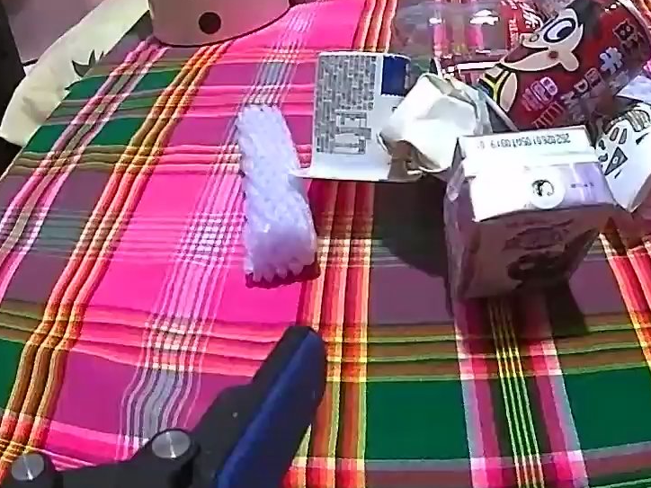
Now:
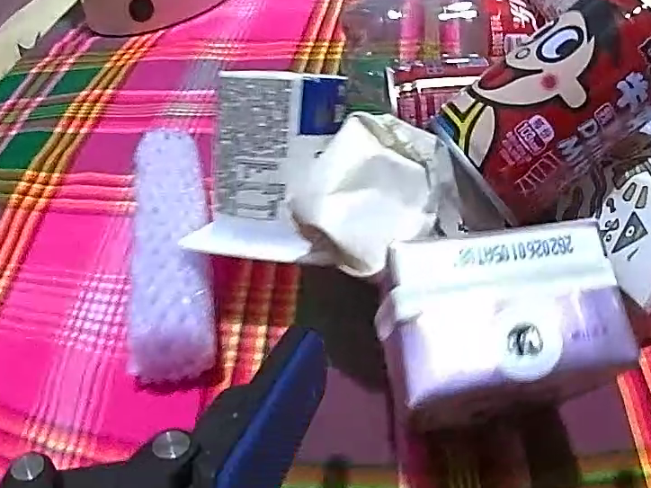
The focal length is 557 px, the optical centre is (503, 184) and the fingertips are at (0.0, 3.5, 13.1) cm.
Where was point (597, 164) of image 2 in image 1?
[590, 115]
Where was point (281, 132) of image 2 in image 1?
[369, 92]
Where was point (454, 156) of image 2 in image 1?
[490, 106]
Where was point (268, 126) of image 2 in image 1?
[359, 88]
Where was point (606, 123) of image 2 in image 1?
[594, 83]
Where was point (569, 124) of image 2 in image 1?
[568, 83]
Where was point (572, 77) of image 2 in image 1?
[568, 51]
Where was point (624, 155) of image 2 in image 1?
[610, 110]
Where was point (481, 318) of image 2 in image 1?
[515, 175]
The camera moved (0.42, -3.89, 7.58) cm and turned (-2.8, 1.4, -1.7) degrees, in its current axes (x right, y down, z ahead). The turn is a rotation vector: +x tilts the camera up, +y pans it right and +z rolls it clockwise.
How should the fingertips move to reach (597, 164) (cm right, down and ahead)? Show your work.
Same point in image 1: (590, 115)
Lens distortion: small
Without the rotation = (590, 115) rotated by (2.8, -1.4, 1.7) degrees = (579, 90)
Shift in y = 90 − 164 = -74 px
Pixels from centre = 90 − 184 = -94 px
Depth = (focal length × move down − pixels from centre × move ahead) / shift = (557 × (-3.89) − (-94) × 7.58) / (-74) = (-2166.73 − (-712.52)) / (-74) = -1454.21 / (-74) = 19.7 cm
Right of the camera = (x − centre x) × depth / focal length = (597 − 503) × 19.7 / 557 = 3.3 cm
Down from the camera = (y − centre y) × depth / focal length = (164 − 184) × 19.7 / 557 = -0.7 cm
From the fingertips = (right, down, depth) − fingertips = (3.3, -0.7, 19.7) − (0.0, 3.5, 13.1) = (3.3, -4.2, 6.6) cm
If I closed now, would that point be between the fingertips? no
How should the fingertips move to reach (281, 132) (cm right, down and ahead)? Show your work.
Same point in image 1: (369, 92)
Lens distortion: too large to triangulate
Depth by eye ≈ 16.3 cm
Right of the camera ≈ -6.9 cm
Down from the camera ≈ -1.6 cm
From the fingertips = (right, down, depth) − fingertips = (-6.9, -1.6, 16.3) − (0.0, 3.5, 13.1) = (-6.9, -5.1, 3.2) cm
If I closed now, would that point be between the fingertips? no
